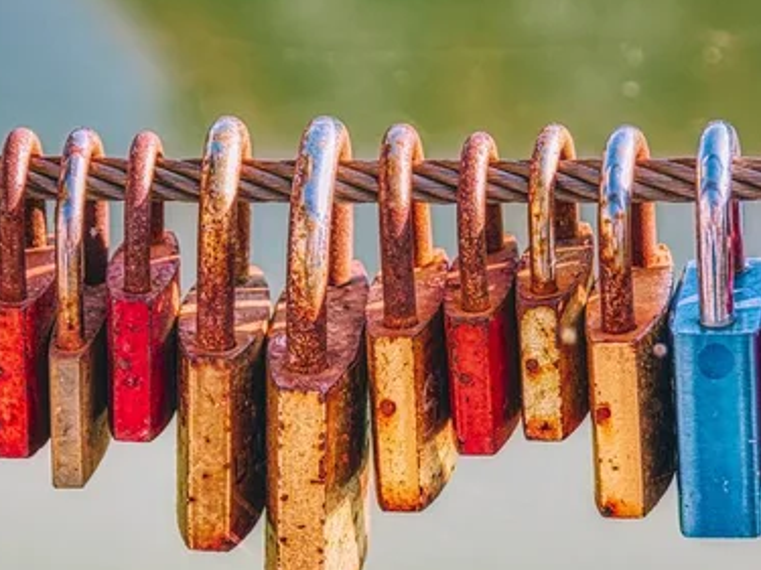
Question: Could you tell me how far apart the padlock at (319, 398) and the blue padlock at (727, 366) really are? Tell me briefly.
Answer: My estimate is 69 mm.

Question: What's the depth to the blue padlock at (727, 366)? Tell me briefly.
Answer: The camera is 492 mm from the blue padlock at (727, 366).

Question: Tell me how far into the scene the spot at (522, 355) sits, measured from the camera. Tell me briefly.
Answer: Its depth is about 505 mm.

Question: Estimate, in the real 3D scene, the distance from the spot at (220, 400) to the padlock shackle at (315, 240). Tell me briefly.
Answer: Best guess: 34 mm.

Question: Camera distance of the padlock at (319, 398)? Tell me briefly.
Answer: 501 mm.

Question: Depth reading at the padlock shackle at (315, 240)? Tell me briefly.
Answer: About 499 mm from the camera.

